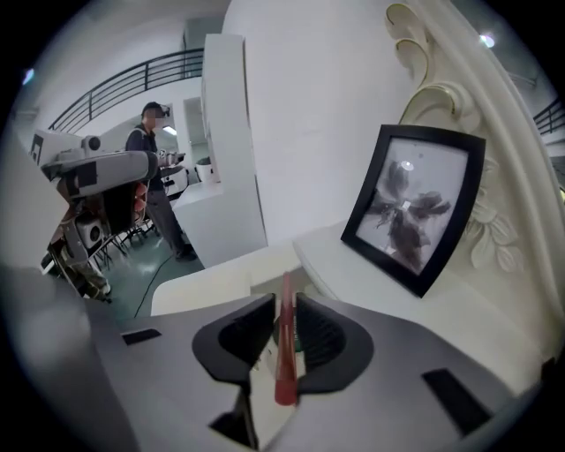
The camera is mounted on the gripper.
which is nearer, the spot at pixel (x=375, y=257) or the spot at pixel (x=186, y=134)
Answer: The spot at pixel (x=375, y=257).
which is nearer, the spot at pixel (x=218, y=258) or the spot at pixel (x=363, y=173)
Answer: The spot at pixel (x=363, y=173).
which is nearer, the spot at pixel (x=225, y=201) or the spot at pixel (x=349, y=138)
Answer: The spot at pixel (x=349, y=138).
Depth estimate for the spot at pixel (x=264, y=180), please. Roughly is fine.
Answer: Roughly 805 mm.
